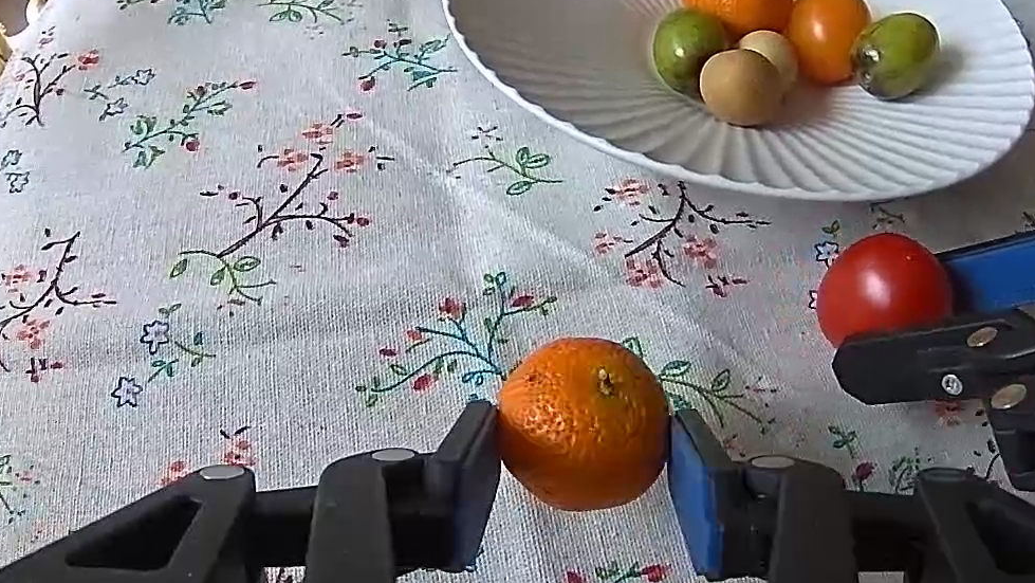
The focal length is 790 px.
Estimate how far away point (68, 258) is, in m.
0.209
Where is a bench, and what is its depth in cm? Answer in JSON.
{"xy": [268, 196], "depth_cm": 23.1}
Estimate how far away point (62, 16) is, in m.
0.276
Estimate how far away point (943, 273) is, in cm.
18.6
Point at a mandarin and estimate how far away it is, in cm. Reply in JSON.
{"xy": [583, 422], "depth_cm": 14.1}
